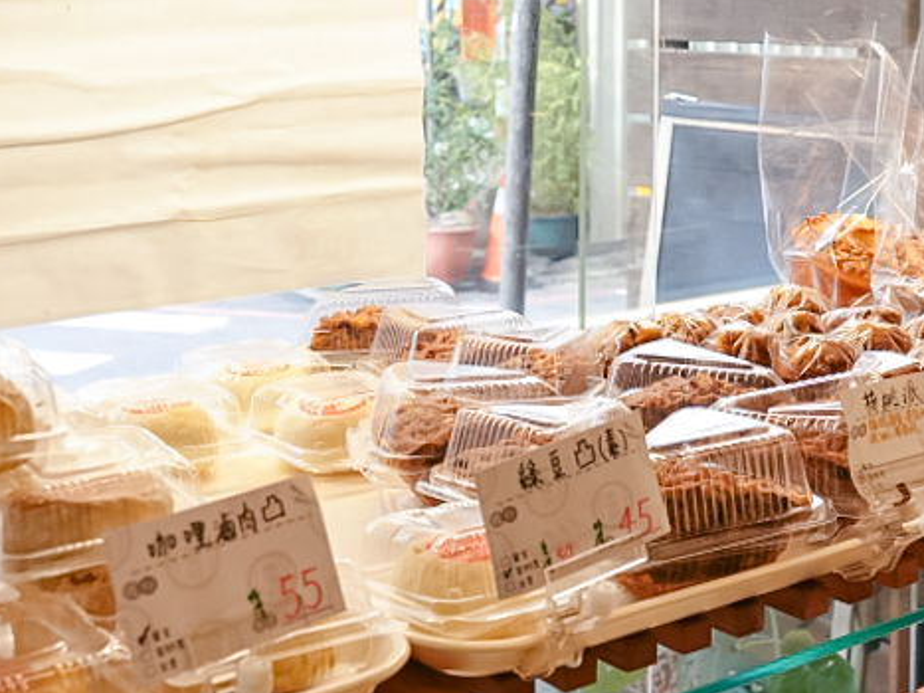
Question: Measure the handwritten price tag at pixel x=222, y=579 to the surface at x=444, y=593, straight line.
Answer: 0.5ft

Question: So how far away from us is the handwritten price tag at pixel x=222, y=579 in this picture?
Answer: 3.7ft

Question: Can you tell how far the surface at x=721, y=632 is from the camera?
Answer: 4.2ft

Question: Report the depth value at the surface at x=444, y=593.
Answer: 4.1ft

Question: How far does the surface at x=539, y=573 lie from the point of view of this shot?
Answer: 4.0ft

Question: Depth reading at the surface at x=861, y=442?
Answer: 4.5ft

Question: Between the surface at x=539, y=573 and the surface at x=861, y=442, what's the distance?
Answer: 0.8ft

